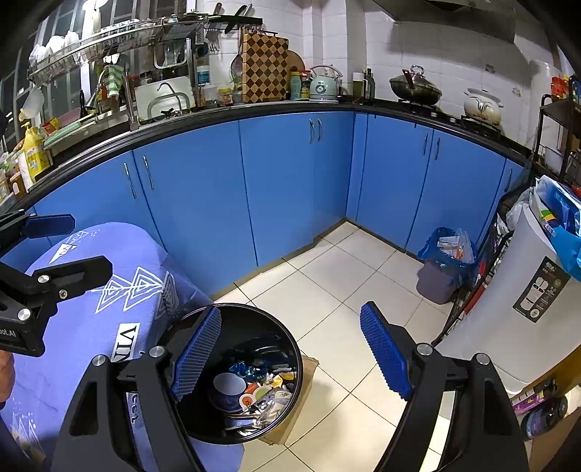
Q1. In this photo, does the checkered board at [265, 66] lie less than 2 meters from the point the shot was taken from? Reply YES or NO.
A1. YES.

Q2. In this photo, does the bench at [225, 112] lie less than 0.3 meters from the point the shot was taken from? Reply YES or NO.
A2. NO.

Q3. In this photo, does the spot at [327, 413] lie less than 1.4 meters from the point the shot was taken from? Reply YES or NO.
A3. YES.

